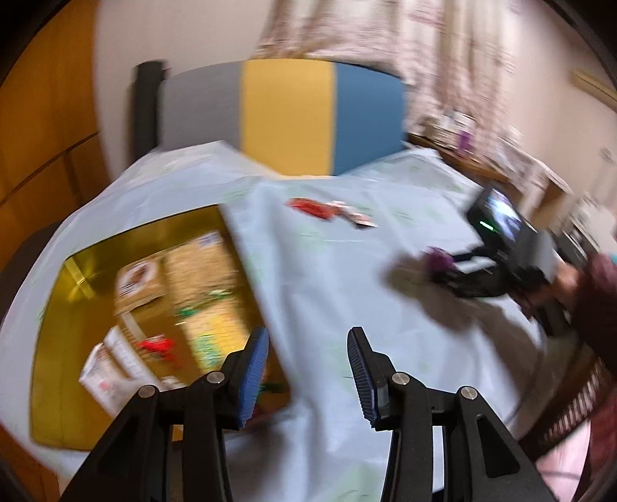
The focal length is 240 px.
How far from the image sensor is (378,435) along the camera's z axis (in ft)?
0.517

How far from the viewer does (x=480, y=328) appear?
239 mm

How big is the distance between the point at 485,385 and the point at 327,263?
0.820ft

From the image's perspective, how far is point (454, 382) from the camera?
18.9 cm

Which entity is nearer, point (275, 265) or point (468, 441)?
point (468, 441)

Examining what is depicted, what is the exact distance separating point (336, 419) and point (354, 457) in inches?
1.51

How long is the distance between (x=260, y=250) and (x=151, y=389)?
260mm

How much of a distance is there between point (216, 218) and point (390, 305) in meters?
0.253

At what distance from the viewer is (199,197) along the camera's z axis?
42.3cm

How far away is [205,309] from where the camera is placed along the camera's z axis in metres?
0.209

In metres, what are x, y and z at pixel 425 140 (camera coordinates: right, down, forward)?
(0.646, -0.694, 1.029)

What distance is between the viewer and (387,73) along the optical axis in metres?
0.797

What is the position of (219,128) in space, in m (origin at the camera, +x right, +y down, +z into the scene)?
(-0.357, -0.580, 0.804)

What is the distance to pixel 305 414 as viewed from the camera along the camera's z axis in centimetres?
17.2

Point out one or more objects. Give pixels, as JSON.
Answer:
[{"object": "gold-lined box", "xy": [69, 332]}]

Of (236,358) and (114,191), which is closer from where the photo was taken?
(236,358)

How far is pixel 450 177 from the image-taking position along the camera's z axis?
0.716 metres

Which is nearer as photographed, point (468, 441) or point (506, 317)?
point (468, 441)
